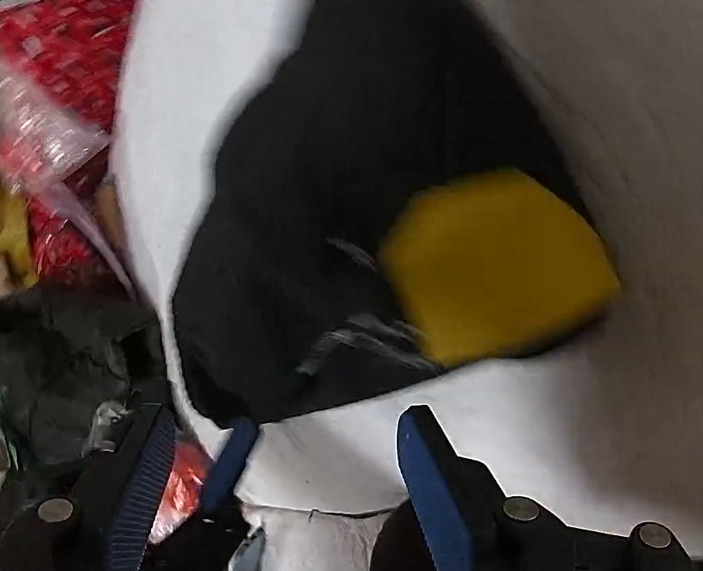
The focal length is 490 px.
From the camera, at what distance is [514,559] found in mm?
70

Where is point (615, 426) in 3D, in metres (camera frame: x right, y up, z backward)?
(0.086, -0.044, -0.136)

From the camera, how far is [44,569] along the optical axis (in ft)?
0.17

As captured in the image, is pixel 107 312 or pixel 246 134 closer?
pixel 246 134

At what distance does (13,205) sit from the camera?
2.961ft

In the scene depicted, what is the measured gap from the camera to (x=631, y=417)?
5.14 inches

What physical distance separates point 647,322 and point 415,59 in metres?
0.11

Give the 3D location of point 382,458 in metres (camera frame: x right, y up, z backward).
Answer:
(0.019, -0.095, -0.260)

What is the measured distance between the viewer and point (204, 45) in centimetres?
30.2

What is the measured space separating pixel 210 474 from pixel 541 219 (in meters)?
0.20

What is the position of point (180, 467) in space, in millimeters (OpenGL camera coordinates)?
(-223, -246, -597)

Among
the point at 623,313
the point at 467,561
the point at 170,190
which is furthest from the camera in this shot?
the point at 170,190

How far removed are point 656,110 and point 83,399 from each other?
793mm

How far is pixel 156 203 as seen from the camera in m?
0.51

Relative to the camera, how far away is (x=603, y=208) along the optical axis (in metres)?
0.12

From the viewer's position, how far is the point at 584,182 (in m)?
0.12

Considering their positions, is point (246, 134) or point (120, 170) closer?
point (246, 134)

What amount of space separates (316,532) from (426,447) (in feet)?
1.21

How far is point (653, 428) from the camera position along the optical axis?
12.4 centimetres

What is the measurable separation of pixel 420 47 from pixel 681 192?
9.0 cm

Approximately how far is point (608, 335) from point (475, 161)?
0.07 meters

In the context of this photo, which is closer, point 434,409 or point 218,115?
point 434,409

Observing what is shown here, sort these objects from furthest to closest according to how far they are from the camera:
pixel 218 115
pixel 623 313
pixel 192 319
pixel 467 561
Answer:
pixel 192 319 > pixel 218 115 > pixel 623 313 > pixel 467 561
